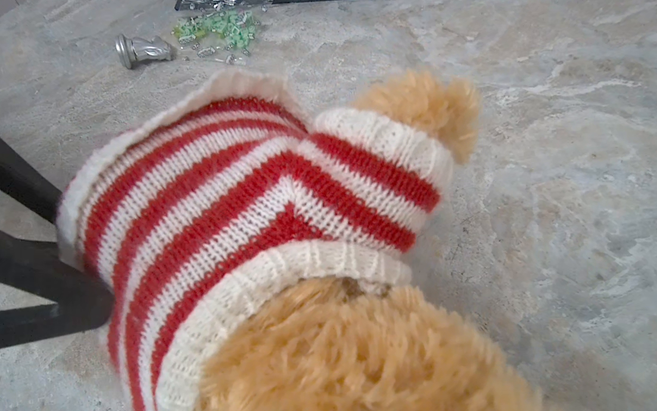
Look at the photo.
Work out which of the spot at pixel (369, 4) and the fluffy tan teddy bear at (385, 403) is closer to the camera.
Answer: The fluffy tan teddy bear at (385, 403).
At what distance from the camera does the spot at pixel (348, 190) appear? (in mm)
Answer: 112 mm.
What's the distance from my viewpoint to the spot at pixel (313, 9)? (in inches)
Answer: 18.6 in.
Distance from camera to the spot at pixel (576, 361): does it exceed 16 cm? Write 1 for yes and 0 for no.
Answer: 1
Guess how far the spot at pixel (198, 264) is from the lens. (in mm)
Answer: 104 mm.
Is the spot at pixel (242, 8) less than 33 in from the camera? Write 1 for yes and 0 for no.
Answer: 1
